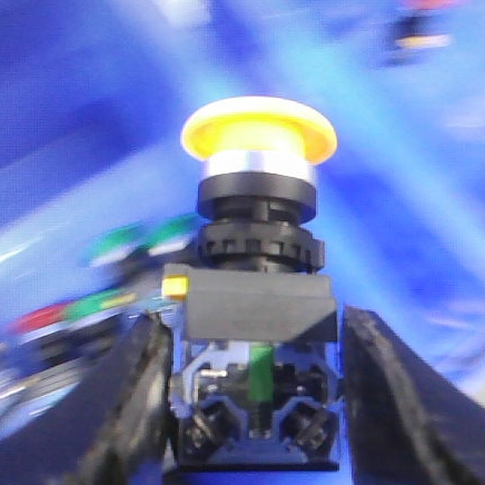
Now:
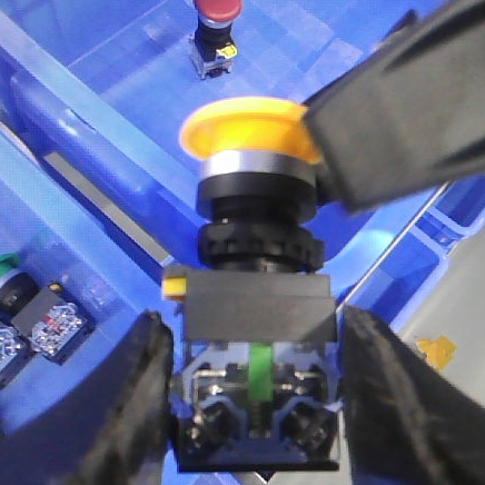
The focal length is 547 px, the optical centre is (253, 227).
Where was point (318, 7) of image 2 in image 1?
out of view
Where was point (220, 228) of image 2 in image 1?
moved
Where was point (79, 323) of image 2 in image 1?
hidden
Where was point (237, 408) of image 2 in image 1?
moved
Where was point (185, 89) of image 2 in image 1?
[363, 74]
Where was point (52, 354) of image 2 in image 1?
hidden
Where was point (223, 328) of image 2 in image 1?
moved
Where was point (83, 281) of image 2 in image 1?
hidden
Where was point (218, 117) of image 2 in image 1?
moved
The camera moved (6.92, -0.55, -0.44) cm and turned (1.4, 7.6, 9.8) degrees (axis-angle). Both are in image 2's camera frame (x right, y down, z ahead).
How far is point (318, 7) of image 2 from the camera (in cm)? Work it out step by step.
Match in image 1: out of view, so can't triangulate
Estimated depth ≈ 54.3 cm
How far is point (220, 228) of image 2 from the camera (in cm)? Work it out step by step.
Match in image 1: it moved, so can't triangulate
Estimated depth ≈ 12.0 cm
